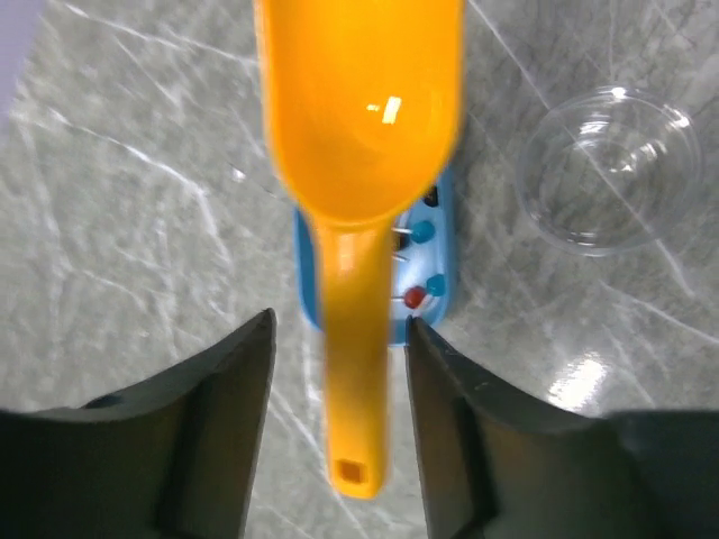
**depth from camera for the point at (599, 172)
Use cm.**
26.7 cm.

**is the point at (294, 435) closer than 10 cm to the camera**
No.

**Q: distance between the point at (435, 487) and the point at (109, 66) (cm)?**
46.0 cm.

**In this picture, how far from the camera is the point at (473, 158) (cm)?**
29.3 cm.

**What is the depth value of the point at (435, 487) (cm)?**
9.6 cm.

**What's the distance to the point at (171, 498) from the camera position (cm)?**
6.7 cm.

